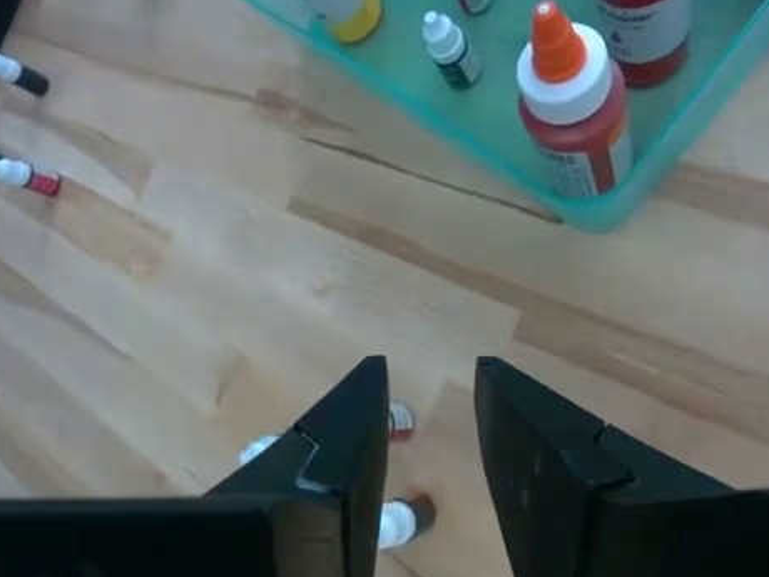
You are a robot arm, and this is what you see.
Relative to the TCP, is the orange cap off to the right? Reply YES or NO.
YES
Is the gripper pointing at the tray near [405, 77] tightly enough, meaning within 4 cm? Reply YES or NO.
NO
Along the gripper's pointing direction, how far is the fingertip plane from the tray (centimetres)? Roughly is fine.
23 cm
Tell me whether the jaws would still fall short of the orange cap once pushed 3 cm along their axis. Reply YES or NO.
YES
